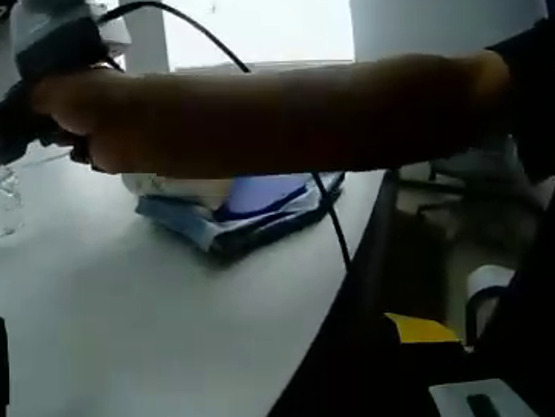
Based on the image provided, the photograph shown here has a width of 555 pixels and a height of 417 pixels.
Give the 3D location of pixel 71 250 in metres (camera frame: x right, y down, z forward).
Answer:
(-0.172, 0.041, 0.235)

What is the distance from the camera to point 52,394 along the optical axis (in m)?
0.113

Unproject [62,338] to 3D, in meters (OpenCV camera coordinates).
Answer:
(-0.119, 0.081, 0.149)

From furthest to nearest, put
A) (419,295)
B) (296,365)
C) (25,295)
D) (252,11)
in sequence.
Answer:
(252,11) > (419,295) > (25,295) > (296,365)

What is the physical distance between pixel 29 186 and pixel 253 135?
41.5 centimetres

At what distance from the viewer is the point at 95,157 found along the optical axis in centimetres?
16.5

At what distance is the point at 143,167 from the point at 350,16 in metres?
2.446

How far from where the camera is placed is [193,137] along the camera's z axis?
155mm

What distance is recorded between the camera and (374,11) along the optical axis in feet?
6.496

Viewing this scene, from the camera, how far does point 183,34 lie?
2.716m

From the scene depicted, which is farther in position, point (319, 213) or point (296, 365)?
point (319, 213)

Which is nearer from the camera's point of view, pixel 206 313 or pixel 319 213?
pixel 206 313

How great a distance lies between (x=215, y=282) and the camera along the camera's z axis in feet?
0.691

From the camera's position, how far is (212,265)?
0.752 feet

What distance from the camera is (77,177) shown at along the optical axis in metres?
0.418

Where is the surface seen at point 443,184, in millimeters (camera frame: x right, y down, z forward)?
(1293, -139, 2266)

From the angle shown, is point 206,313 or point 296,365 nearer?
point 296,365

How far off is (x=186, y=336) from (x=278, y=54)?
8.675 feet

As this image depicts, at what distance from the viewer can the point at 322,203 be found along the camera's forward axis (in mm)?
301

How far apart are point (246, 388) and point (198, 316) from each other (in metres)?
0.060

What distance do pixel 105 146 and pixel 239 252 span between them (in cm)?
12.8

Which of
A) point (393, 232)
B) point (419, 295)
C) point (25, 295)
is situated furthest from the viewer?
point (393, 232)

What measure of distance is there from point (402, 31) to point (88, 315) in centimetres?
244.8
